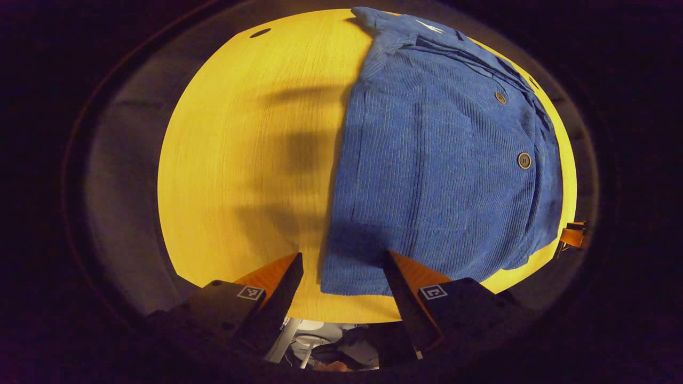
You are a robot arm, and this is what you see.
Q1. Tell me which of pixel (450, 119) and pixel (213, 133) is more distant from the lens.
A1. Pixel (213, 133)

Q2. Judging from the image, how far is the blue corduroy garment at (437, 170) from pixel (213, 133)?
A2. 27.6 cm

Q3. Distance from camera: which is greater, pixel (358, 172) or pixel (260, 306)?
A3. Pixel (358, 172)

